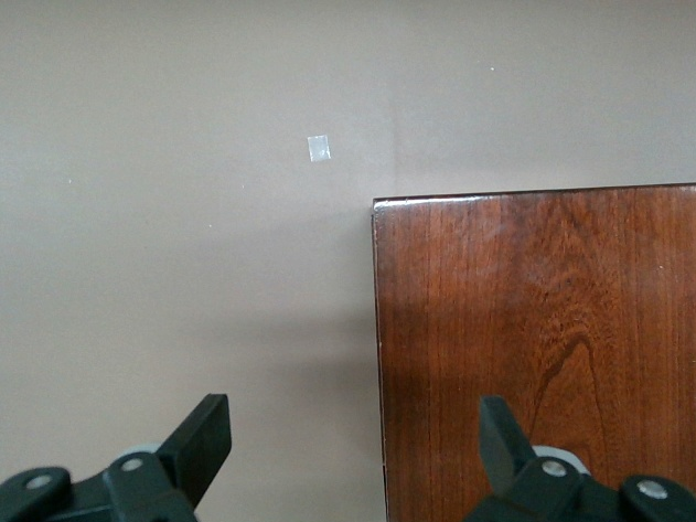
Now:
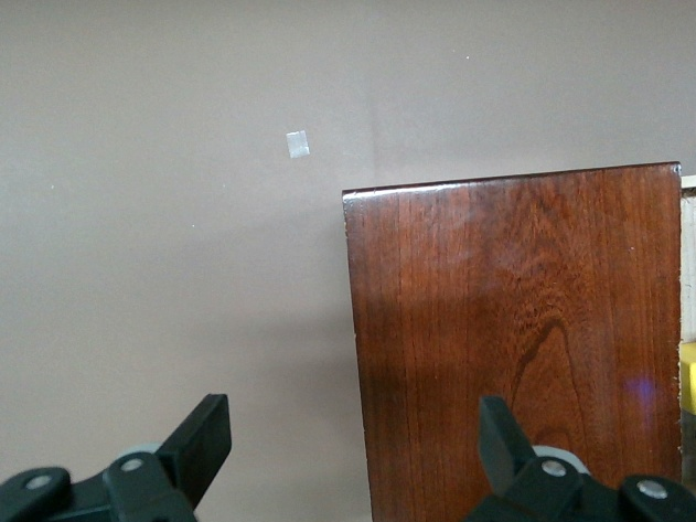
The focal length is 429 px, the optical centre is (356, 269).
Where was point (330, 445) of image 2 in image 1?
[338, 451]
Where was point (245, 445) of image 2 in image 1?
[248, 447]
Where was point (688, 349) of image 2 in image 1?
out of view
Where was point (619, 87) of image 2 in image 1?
[641, 104]
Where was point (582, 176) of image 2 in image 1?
[614, 193]
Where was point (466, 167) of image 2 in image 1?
[486, 177]
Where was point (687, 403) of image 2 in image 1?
out of view
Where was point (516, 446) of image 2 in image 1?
on the gripper
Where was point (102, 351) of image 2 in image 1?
[112, 348]
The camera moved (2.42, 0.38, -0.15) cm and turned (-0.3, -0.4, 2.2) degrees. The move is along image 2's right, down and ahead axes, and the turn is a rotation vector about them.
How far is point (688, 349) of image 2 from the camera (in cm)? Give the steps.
In image 1: out of view, so can't triangulate
Depth by eye ≈ 40.7 cm
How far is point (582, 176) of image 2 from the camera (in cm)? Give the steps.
In image 1: (614, 193)
Lens distortion: small
Without the rotation = (614, 193) rotated by (0.3, 0.4, -2.2) degrees = (615, 180)
Shift in x = 615 - 582 = 33 px
Pixels from centre = 615 - 356 = 259 px
Depth = (focal length × move right - pixels from centre × move ahead) / shift = (429 × 2.42 - 259 × (-0.15)) / 33 = (1038.18 - (-38.85)) / 33 = 1077.03 / 33 = 32.6 cm
